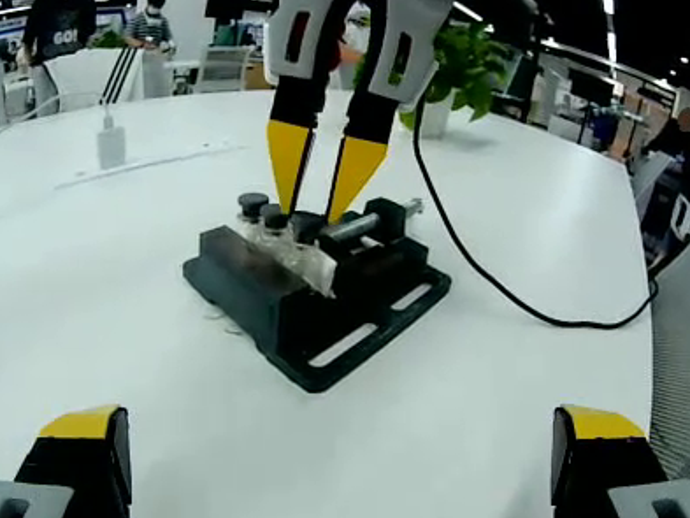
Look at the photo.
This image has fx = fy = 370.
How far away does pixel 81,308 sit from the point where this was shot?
Around 19.8 cm.
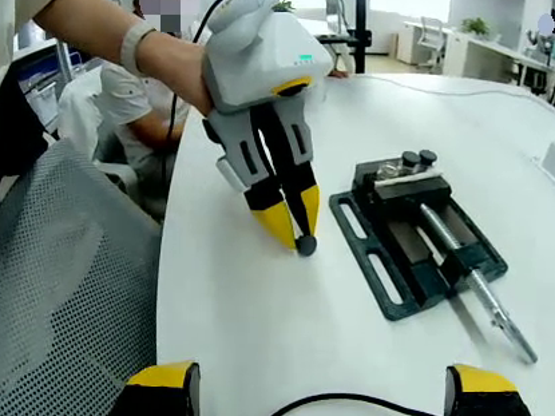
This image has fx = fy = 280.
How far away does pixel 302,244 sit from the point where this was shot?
Around 24.5 cm.
